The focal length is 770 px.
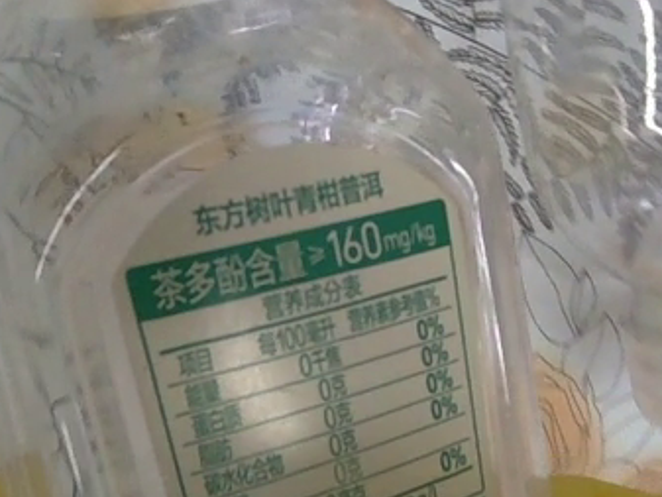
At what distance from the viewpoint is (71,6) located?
0.393 feet

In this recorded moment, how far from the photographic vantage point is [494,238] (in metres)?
0.155

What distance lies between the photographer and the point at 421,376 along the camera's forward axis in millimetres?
73

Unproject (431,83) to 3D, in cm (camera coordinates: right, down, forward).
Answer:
(1.9, -3.2, 14.9)

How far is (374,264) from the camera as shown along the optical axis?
0.070 meters

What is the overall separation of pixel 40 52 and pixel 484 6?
87 millimetres

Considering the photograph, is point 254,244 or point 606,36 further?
point 606,36

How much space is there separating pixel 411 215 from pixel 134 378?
29 millimetres

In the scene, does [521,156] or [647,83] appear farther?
[521,156]

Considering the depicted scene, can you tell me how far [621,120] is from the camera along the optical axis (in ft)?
0.395

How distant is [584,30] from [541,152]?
0.096ft

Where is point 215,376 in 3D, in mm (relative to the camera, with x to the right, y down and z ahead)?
(-10, 11, 65)

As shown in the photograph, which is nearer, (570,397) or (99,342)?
(99,342)

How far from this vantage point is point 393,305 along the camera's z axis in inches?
2.81

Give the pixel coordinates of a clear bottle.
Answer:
(248,270)

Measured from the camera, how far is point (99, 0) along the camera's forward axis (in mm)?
121

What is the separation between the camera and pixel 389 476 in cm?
7.2

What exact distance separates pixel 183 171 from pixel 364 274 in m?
0.019
